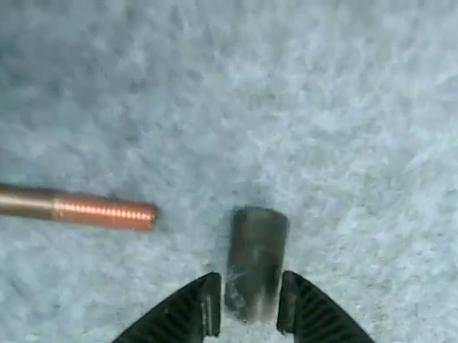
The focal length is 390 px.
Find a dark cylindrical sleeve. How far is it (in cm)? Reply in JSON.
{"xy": [256, 262], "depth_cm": 12.2}
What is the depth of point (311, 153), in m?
0.121
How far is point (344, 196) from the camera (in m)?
0.129
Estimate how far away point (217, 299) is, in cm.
11.1
